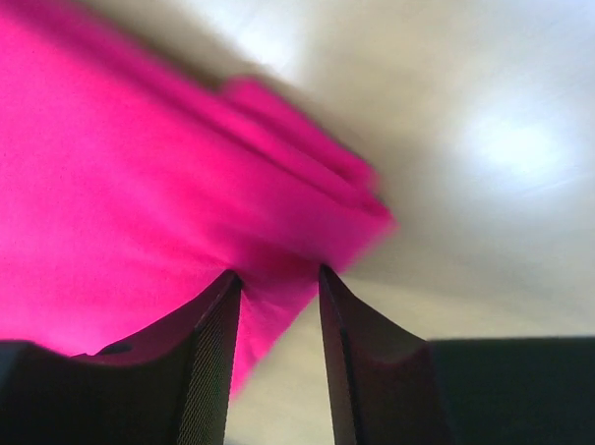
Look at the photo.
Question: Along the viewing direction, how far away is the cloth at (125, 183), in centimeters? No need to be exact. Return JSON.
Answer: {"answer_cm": 13}

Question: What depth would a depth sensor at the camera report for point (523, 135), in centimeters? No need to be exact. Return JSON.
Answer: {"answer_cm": 11}

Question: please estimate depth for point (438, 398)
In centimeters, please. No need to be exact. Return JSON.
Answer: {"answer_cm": 4}

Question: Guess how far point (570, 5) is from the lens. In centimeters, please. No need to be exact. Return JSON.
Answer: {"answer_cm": 9}

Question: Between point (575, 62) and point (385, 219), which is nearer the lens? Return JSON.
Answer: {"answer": "point (575, 62)"}

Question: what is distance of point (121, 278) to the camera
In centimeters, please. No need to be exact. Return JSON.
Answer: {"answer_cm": 16}

